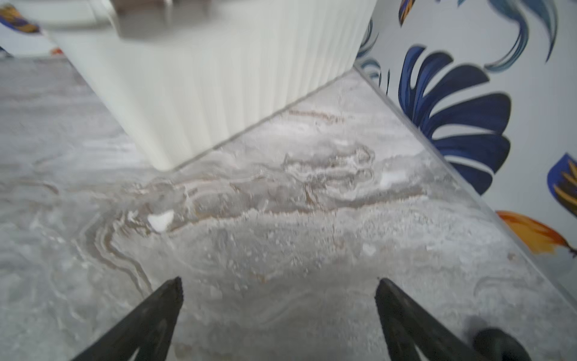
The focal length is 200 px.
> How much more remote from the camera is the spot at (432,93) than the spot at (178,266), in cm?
14.2 cm
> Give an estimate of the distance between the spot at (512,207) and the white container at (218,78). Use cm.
32.6 cm
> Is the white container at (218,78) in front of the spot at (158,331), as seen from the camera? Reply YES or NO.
NO
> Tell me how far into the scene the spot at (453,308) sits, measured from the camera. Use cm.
15.0 cm
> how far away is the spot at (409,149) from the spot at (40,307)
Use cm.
35.0 cm
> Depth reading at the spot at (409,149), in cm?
23.9 cm
